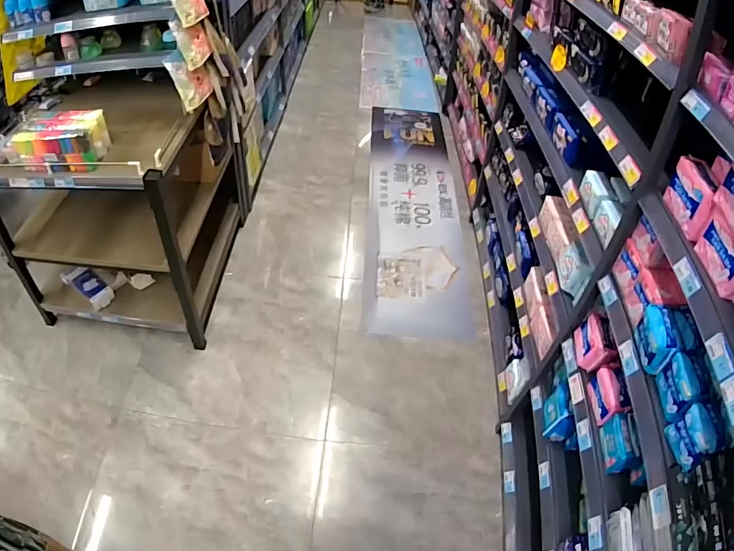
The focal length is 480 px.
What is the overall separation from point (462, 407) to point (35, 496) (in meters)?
1.70

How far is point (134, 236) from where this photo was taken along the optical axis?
4.981 ft

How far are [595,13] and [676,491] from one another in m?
1.16

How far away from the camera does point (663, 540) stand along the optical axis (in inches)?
25.62

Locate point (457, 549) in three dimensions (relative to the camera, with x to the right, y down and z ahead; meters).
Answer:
(0.345, 0.939, 1.448)

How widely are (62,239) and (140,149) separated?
23.24 inches

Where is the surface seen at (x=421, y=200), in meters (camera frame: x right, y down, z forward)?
(0.304, -0.404, 2.589)

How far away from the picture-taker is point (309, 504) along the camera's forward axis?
1.57 metres

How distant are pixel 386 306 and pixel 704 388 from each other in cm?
147.0

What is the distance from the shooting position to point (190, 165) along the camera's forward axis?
5.427ft

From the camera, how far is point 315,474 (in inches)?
65.09

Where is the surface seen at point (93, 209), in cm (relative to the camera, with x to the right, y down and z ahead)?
(-101.5, -24.7, 157.5)

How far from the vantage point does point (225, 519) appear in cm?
141.3

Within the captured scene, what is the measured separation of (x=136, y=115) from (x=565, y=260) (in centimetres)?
149.2

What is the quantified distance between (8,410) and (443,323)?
6.267ft

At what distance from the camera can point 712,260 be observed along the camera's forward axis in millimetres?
708

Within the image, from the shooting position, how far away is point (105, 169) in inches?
48.45

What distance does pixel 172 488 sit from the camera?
145.4cm
